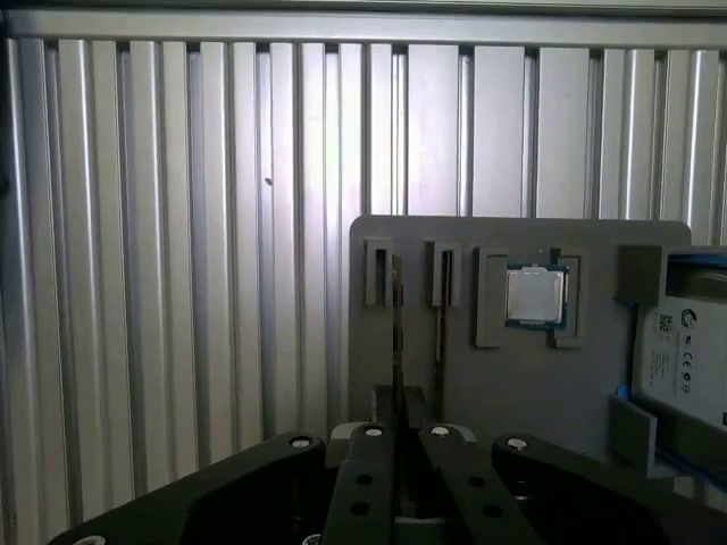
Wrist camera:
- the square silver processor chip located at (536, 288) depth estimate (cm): 25.5
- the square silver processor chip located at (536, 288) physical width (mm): 31
